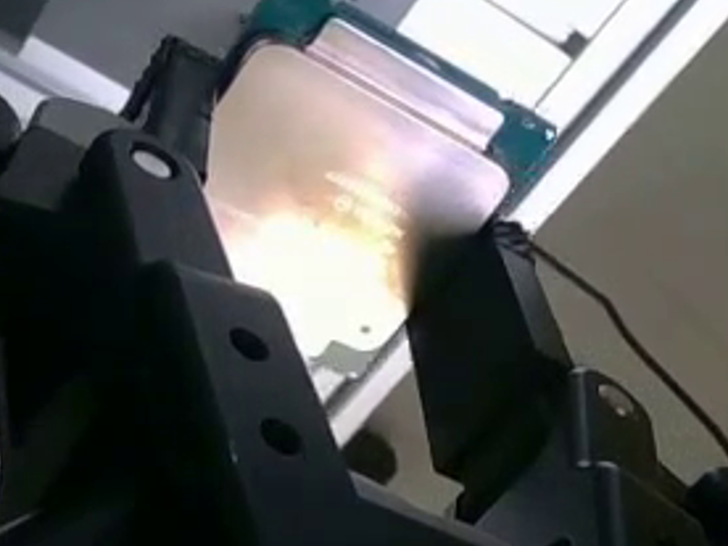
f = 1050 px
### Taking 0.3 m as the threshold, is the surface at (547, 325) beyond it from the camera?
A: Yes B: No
B

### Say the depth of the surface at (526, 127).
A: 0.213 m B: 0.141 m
B

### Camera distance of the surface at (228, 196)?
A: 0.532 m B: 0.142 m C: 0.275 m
B

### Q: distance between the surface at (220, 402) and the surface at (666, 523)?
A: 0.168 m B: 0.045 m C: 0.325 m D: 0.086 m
B

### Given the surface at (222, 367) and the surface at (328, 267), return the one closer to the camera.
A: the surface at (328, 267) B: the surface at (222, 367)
B

